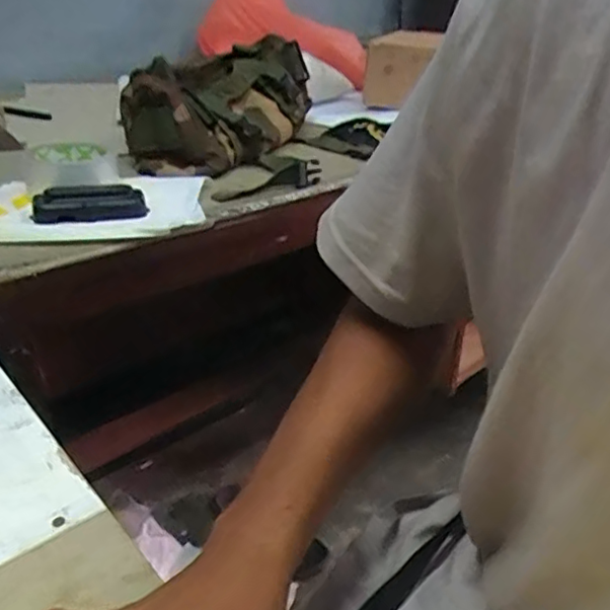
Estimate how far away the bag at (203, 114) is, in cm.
84.2
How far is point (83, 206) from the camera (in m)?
0.622
